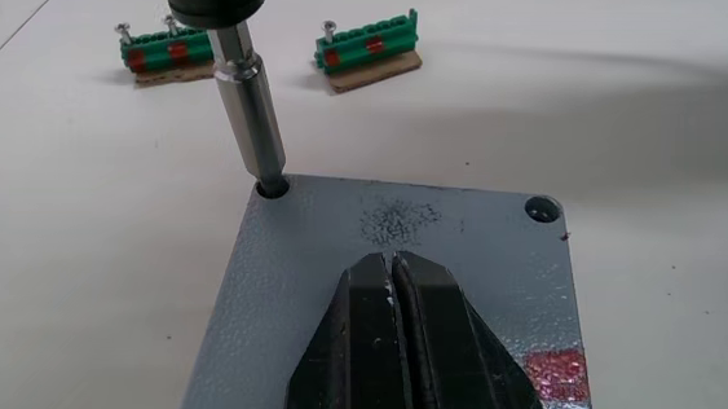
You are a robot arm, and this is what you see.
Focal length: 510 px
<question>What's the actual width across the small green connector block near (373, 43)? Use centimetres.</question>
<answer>Probably around 1.5 centimetres.</answer>
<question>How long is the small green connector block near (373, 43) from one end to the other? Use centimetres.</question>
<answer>Roughly 4.7 centimetres at its longest.</answer>
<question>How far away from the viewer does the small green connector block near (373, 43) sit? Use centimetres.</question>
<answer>About 22.6 centimetres from the camera.</answer>
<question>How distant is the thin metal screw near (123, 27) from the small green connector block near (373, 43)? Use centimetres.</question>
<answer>~11.4 centimetres</answer>
